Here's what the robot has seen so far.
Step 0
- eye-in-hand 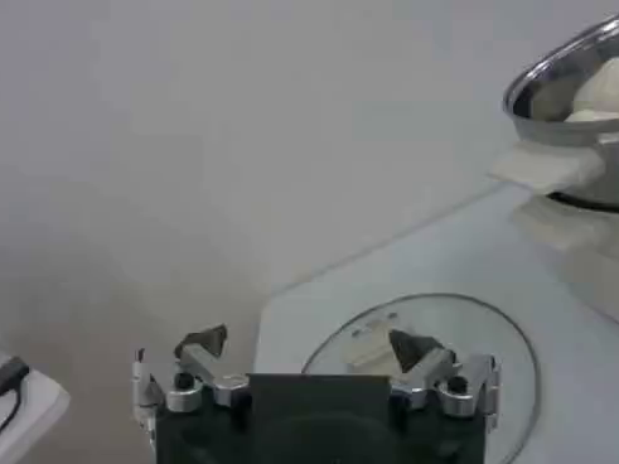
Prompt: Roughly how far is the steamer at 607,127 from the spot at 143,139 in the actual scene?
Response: About 606 mm

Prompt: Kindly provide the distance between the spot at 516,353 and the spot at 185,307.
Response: About 585 mm

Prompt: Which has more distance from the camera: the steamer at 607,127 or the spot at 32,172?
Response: The spot at 32,172

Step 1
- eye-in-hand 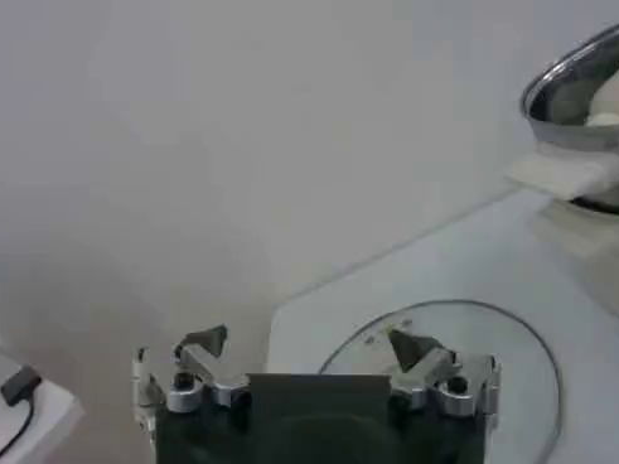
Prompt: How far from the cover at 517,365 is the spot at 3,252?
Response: About 848 mm

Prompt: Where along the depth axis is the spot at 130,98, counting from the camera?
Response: About 630 mm

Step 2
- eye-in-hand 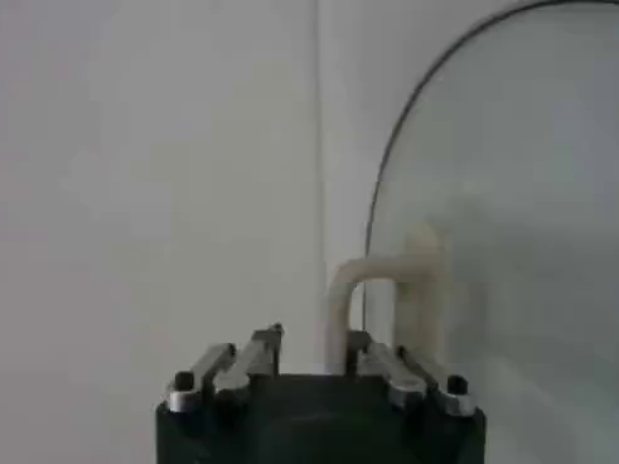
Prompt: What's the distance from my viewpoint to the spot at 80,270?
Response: About 448 mm

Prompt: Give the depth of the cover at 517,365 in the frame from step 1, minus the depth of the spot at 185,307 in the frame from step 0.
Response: -366 mm

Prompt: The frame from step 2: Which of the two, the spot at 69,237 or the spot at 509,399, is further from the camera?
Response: The spot at 69,237

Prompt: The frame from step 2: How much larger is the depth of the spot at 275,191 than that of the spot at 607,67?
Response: About 343 mm

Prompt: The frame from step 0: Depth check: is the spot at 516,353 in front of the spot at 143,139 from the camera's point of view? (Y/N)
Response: Y

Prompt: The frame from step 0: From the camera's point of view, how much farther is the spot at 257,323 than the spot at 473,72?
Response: About 195 mm

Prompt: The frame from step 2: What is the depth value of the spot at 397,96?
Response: About 283 mm

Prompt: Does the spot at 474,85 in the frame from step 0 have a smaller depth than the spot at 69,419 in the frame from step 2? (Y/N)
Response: N

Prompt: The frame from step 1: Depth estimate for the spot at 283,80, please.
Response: About 621 mm

